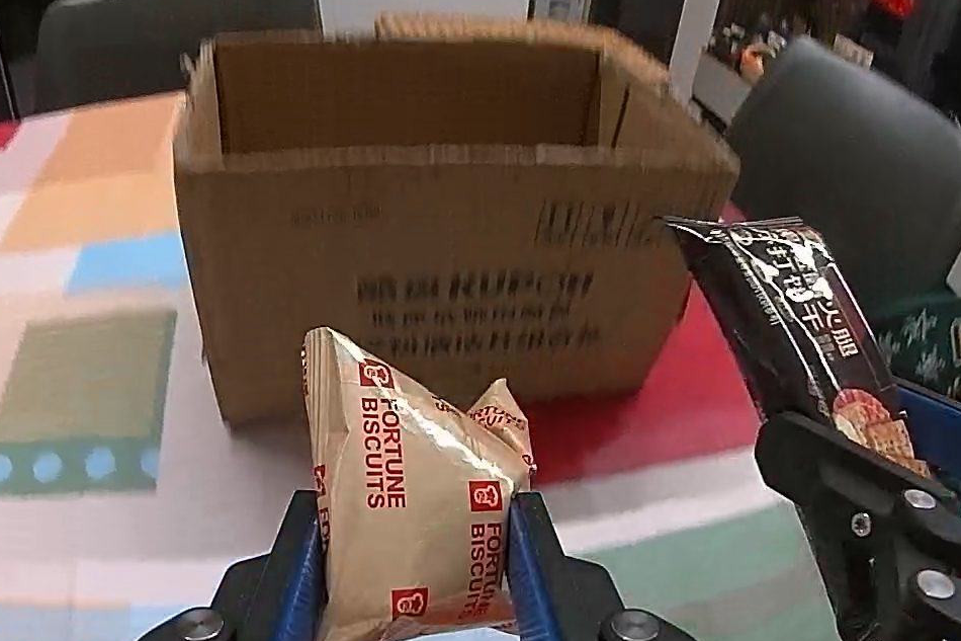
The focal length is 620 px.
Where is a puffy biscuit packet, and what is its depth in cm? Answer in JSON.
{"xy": [420, 480], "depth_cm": 10.7}
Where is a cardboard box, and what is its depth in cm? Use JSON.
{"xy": [459, 206], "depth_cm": 22.4}
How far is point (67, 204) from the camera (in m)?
0.44
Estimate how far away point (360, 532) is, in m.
0.10
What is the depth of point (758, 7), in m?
1.99
